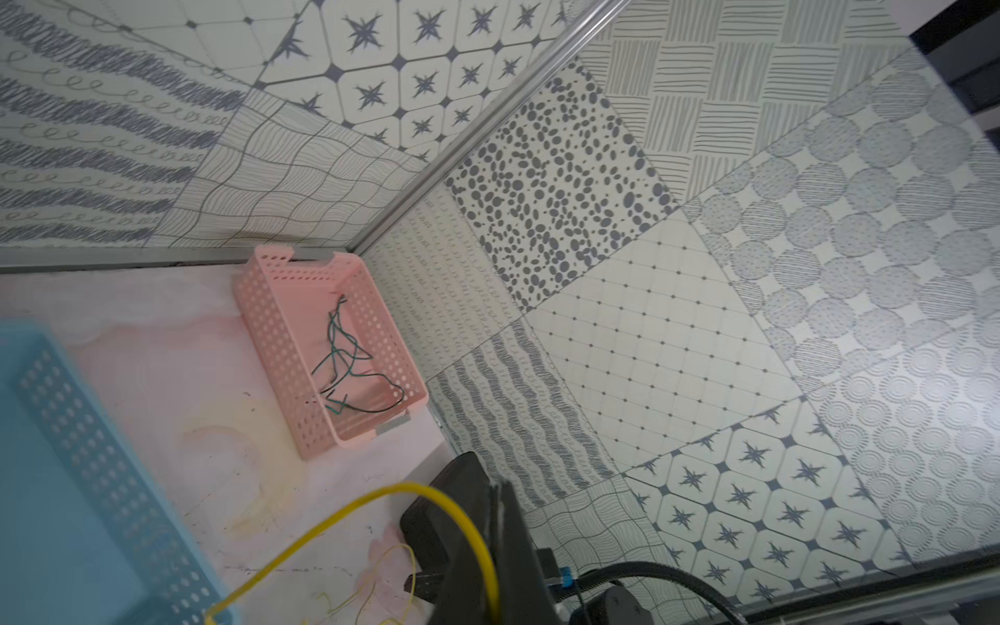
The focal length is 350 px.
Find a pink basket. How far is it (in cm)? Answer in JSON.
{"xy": [279, 333], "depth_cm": 47.3}
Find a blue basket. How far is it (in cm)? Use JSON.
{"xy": [102, 561], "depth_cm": 29.7}
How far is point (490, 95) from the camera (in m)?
0.646
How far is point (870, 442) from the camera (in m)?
0.559
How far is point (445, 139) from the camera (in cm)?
67.8
